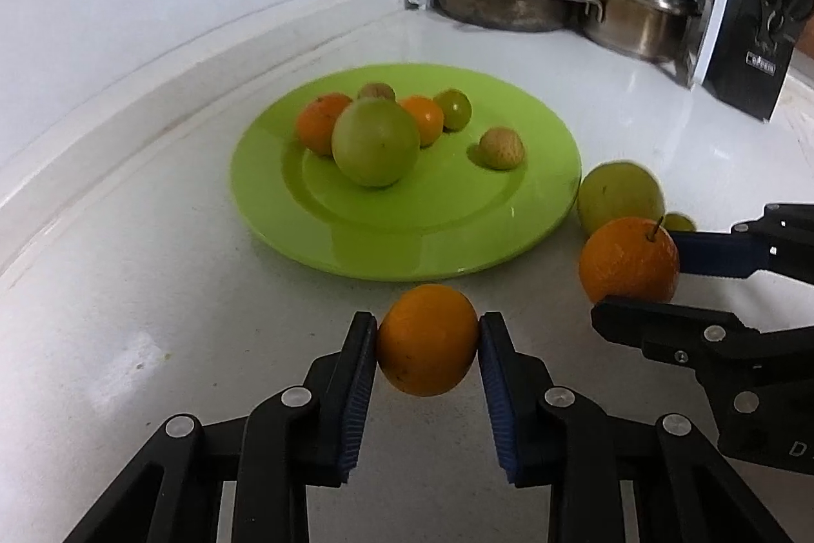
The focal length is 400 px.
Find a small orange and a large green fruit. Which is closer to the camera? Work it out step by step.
Small orange: at (429, 332), depth ≈ 10.7 cm
Large green fruit: at (375, 140), depth ≈ 20.2 cm
Depths: 10.7 < 20.2
Closer: small orange
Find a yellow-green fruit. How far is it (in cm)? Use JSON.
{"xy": [616, 190], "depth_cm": 17.9}
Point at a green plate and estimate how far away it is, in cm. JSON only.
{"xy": [455, 216], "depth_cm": 21.5}
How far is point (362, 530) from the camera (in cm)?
11.0
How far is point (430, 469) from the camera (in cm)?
12.8
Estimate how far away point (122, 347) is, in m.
0.15
